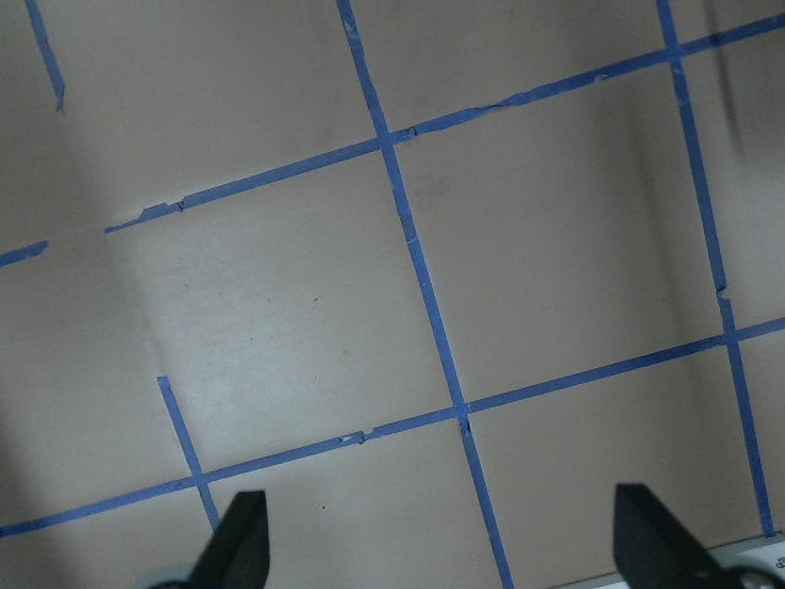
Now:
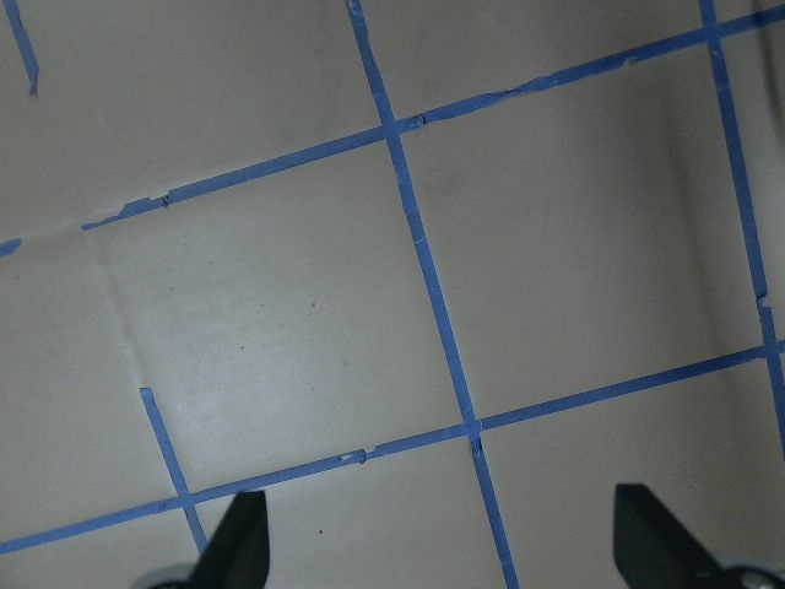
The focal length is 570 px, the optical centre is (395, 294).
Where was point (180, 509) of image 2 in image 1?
[195, 488]
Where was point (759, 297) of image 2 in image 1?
[719, 290]
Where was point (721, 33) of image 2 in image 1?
[682, 53]
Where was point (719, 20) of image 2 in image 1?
[680, 41]
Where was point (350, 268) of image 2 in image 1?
[349, 266]
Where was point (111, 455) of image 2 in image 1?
[130, 439]
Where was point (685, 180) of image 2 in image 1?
[650, 185]
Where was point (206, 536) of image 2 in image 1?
[218, 516]
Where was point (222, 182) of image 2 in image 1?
[233, 188]
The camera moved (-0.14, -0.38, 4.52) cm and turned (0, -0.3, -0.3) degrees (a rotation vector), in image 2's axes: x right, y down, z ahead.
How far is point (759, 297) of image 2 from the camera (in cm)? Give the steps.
Same point in image 1: (719, 290)
Lens distortion: small
Without the rotation = (719, 290) rotated by (0, 0.3, 0.3) degrees = (723, 292)
Disparity in x = 723 - 759 = -36 px
Pixels from centre = 723 - 395 = 328 px
Depth = (focal length * move right - pixels from centre * move ahead) / disparity = (570 * (-0.14) - 328 * 4.52) / (-36) = (-79.8 - 1482.56) / (-36) = -1562.36 / (-36) = 43.4 cm
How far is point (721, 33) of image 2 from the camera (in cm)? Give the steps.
Same point in image 1: (682, 53)
Lens distortion: small
Without the rotation = (682, 53) rotated by (0, 0.3, 0.3) degrees = (687, 54)
Disparity in x = 687 - 721 = -34 px
Pixels from centre = 687 - 395 = 292 px
Depth = (focal length * move right - pixels from centre * move ahead) / disparity = (570 * (-0.14) - 292 * 4.52) / (-34) = (-79.8 - 1319.84) / (-34) = -1399.64 / (-34) = 41.2 cm
